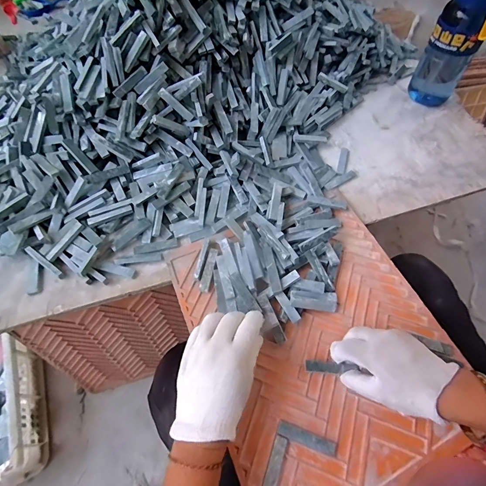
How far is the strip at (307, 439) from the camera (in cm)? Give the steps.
Opposite edges: (278, 427), (336, 451)
True size ≈ 6.9 cm
Apparent size = √((336 − 278)² + (451 − 427)²) = 63 px
Focal length ≈ 300 px
Depth = focal length × true size / apparent size = 300 × 6.9 / 63 = 32.9 cm
